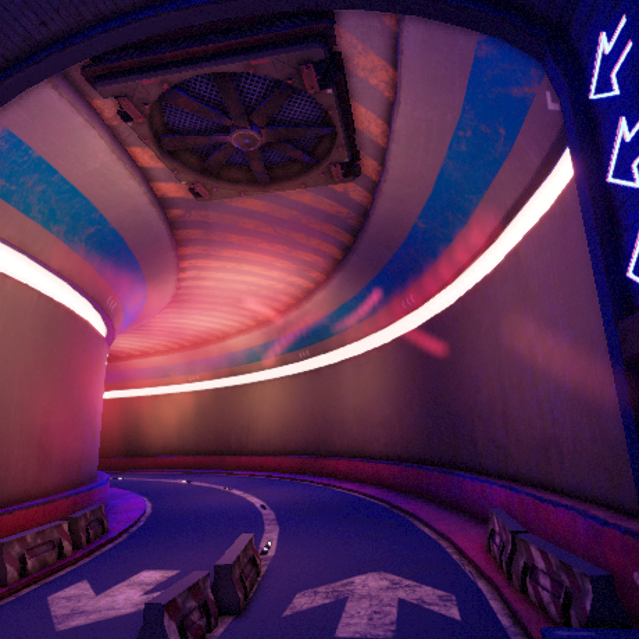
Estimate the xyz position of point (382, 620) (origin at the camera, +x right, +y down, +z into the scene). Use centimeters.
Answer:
(104, 493, 722)

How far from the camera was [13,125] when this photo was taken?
35.7 feet

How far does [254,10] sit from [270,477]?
97.5 feet

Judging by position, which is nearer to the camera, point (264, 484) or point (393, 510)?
point (393, 510)

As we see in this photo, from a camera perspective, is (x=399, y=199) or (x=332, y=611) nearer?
(x=332, y=611)

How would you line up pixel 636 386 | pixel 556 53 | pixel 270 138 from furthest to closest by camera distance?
pixel 270 138, pixel 556 53, pixel 636 386

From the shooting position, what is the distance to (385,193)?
15412 millimetres

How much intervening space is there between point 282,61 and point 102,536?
1453 cm

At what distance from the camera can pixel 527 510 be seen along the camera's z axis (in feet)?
34.9

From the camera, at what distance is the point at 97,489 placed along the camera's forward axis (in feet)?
58.3

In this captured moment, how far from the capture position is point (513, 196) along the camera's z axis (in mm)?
11147

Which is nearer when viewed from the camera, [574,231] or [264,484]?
[574,231]

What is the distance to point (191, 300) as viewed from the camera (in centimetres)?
3002

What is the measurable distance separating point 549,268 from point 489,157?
330cm

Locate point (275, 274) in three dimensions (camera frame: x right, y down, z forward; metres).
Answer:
(-2.51, -2.60, 25.83)

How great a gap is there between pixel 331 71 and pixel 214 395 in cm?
3702

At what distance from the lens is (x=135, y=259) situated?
1877cm

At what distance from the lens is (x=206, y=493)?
24.9 metres

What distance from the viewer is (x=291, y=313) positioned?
1203 inches

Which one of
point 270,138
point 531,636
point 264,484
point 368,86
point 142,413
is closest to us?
point 531,636

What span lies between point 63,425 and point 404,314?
15.0m

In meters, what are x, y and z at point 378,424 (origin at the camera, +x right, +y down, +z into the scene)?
(3.37, 5.96, 25.10)

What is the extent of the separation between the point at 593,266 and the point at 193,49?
9108mm
